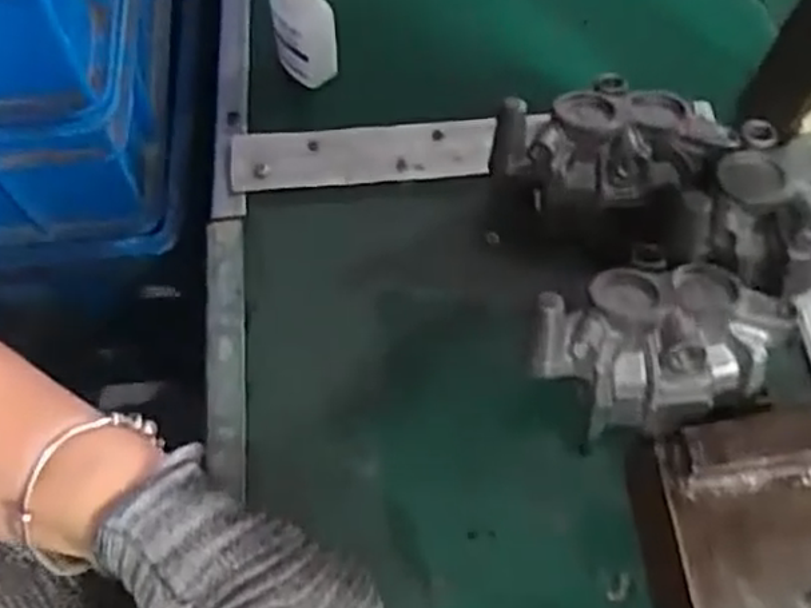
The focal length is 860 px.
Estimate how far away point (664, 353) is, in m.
0.342
